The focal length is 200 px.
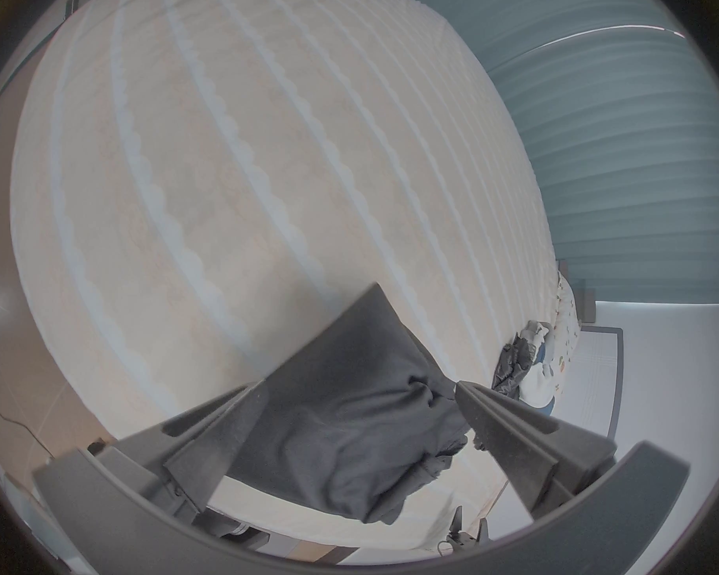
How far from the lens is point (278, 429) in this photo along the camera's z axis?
0.132 metres

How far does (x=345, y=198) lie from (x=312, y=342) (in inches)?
5.22

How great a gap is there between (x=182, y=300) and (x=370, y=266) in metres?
0.160

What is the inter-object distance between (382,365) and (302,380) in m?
0.072

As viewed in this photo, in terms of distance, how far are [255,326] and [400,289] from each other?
5.79 inches

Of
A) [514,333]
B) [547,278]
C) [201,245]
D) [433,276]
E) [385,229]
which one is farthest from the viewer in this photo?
[547,278]

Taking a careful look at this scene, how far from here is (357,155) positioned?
0.190 metres

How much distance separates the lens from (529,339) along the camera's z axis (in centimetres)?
42.7

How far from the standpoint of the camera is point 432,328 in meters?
0.248

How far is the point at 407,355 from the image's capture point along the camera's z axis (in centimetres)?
19.2

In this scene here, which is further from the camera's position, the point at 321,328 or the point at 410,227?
the point at 410,227

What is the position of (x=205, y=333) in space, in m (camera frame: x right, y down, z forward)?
(-0.109, 0.032, 0.122)

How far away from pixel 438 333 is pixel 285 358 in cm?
19.1

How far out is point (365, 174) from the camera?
195 mm

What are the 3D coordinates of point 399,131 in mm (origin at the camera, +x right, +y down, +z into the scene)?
(51, -201, 222)

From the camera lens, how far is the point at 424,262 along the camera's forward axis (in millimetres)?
239

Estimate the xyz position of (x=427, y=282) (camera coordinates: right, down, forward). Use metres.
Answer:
(0.084, -0.006, 0.243)

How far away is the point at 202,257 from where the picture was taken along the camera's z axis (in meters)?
0.122

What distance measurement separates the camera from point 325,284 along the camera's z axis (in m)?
0.173

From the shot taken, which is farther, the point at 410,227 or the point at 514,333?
the point at 514,333

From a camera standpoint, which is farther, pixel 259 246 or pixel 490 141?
pixel 490 141

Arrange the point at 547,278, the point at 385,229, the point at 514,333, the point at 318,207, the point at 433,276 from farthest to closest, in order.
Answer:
the point at 547,278 > the point at 514,333 > the point at 433,276 > the point at 385,229 > the point at 318,207

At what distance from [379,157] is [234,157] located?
149 millimetres
